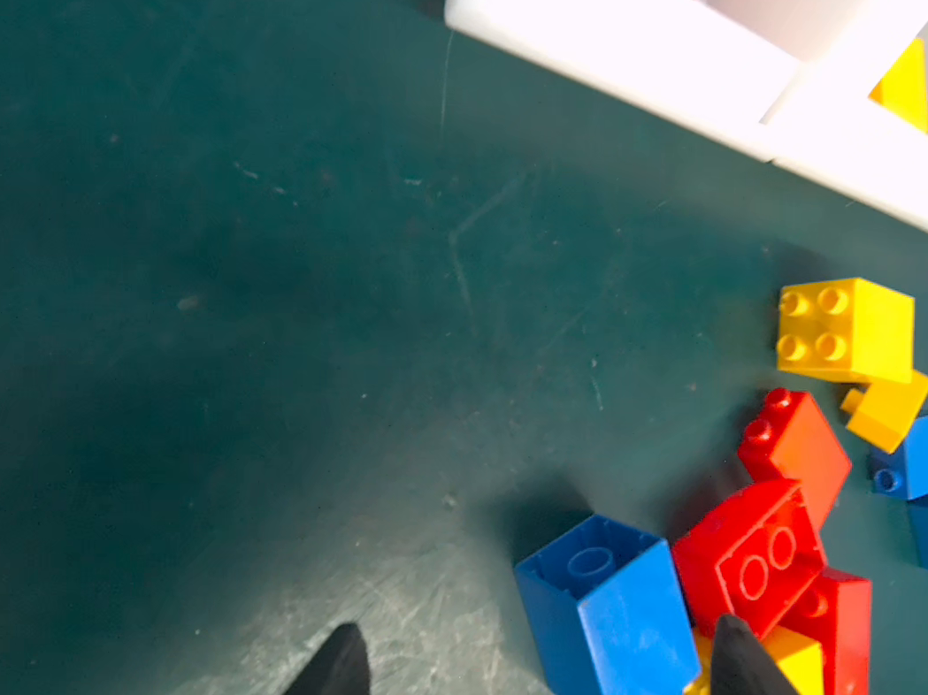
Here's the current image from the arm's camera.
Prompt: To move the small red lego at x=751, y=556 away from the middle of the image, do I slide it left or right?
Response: right

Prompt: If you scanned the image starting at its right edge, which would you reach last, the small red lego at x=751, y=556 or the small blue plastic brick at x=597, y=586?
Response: the small blue plastic brick

